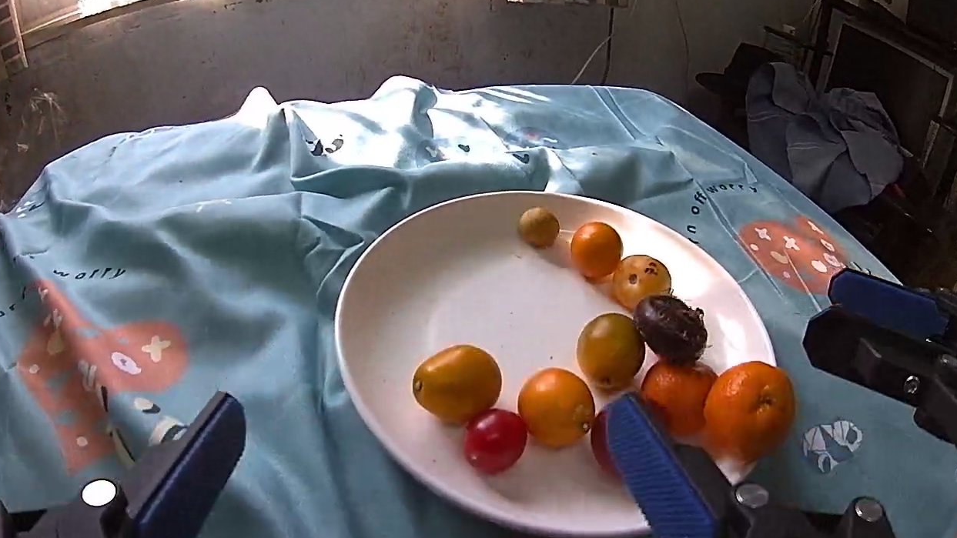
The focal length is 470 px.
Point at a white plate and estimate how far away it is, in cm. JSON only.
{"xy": [447, 277], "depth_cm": 30.6}
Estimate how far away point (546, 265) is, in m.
0.321
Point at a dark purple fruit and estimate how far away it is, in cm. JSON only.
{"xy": [670, 325], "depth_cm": 20.7}
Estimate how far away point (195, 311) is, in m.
0.260
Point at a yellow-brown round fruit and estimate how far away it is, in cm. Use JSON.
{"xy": [456, 385], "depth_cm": 20.7}
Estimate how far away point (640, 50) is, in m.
1.051
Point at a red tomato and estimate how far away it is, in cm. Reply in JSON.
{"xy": [494, 440], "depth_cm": 19.3}
